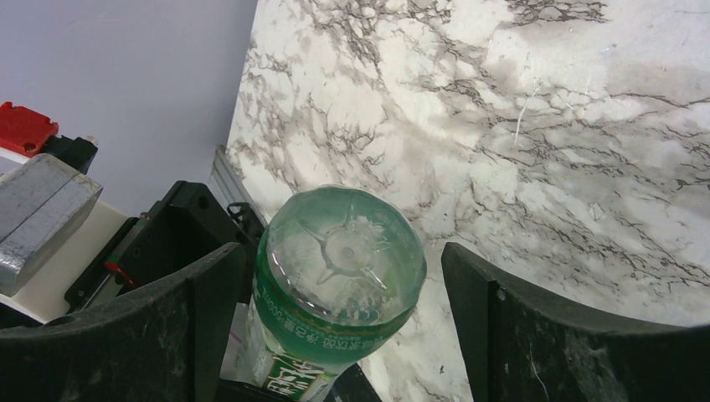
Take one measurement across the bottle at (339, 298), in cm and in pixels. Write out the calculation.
Physical size ≈ 5.6 cm
Edges: (255, 272), (407, 319)
Apparent size = √((407 - 255)² + (319 - 272)²) = 159 px
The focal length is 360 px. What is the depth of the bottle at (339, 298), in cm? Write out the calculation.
Distance from the camera = focal length × physical size / apparent size = 360 × 5.6 / 159 = 12.7 cm
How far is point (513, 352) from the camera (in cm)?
8.3
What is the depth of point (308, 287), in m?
0.118
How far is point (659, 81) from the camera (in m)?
0.199
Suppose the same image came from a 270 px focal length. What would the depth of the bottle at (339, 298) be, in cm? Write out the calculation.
Distance from the camera = focal length × physical size / apparent size = 270 × 5.6 / 159 = 9.5 cm
